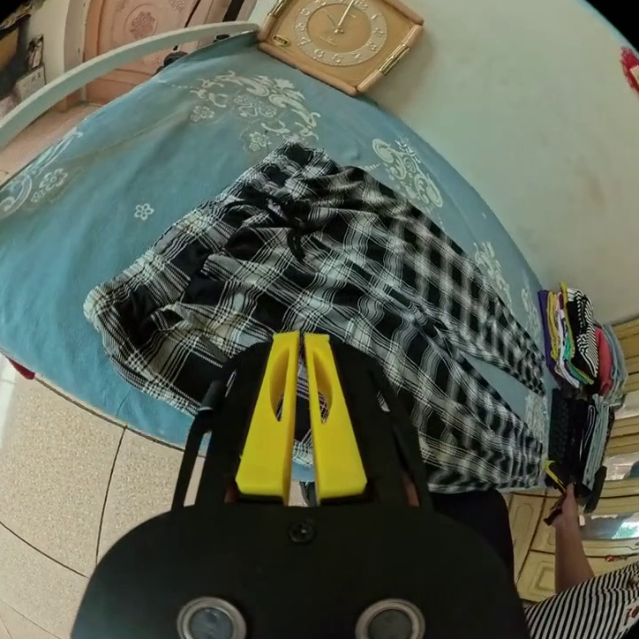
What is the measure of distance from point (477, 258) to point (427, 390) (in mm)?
539

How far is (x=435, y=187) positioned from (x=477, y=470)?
800 millimetres

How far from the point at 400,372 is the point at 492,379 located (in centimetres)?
37.7

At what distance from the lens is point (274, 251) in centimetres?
31.8

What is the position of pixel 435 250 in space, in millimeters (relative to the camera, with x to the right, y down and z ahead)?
(287, -174, 568)

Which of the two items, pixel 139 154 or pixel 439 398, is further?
pixel 439 398

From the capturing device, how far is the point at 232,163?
0.354 m

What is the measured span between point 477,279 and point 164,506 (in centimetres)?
124.9

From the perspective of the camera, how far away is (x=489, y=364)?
563 millimetres

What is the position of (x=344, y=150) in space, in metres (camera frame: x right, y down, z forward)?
(0.065, -0.404, 0.519)

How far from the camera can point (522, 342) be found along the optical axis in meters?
0.731

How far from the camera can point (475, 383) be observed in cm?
50.0

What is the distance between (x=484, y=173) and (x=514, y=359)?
793 mm

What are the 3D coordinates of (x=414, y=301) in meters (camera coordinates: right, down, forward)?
(0.177, -0.036, 0.447)

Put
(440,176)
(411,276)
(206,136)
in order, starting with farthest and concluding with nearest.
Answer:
(440,176)
(411,276)
(206,136)

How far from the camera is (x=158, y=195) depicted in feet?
0.907

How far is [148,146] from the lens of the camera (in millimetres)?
284

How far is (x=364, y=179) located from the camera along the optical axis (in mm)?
485

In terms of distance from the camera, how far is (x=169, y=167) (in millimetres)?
296

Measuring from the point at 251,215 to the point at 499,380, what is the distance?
2.368ft

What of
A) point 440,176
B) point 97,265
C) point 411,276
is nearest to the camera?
point 97,265

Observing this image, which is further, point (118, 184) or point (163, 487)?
point (163, 487)

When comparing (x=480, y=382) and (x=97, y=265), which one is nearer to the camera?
(x=97, y=265)
